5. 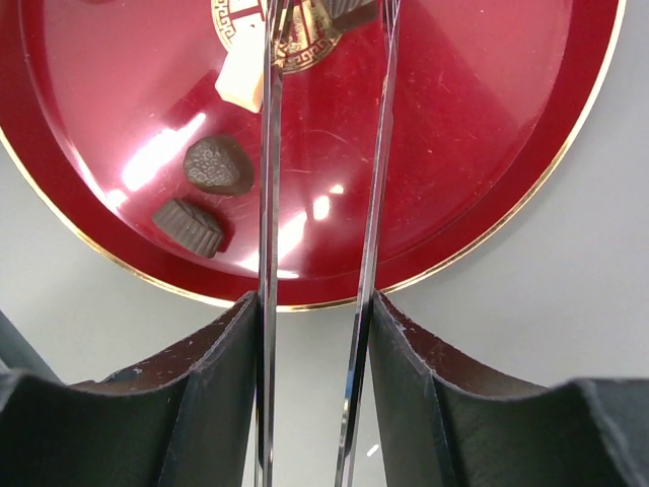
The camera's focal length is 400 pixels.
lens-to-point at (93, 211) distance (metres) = 0.206
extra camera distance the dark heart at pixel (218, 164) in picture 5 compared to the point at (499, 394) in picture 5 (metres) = 0.130
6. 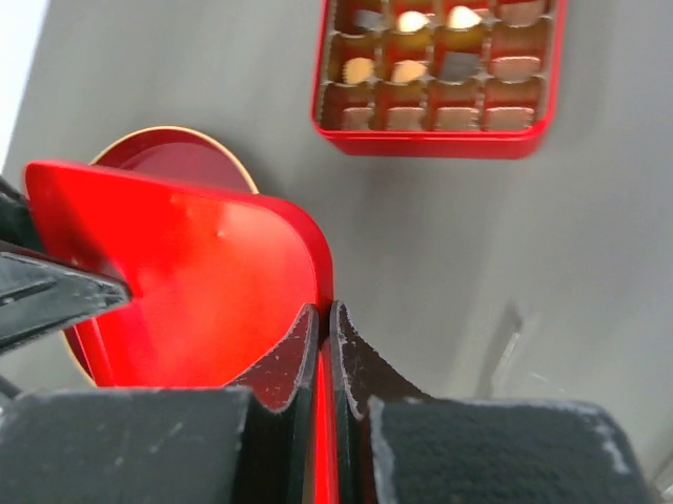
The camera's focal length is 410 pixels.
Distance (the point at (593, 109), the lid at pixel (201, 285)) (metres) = 0.319
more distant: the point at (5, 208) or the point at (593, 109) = point at (593, 109)
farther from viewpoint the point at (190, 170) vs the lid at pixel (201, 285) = point at (190, 170)
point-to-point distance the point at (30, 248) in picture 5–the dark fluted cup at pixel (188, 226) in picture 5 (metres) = 0.109
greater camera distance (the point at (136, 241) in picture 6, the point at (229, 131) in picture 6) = point at (229, 131) in picture 6
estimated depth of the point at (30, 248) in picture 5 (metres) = 0.225
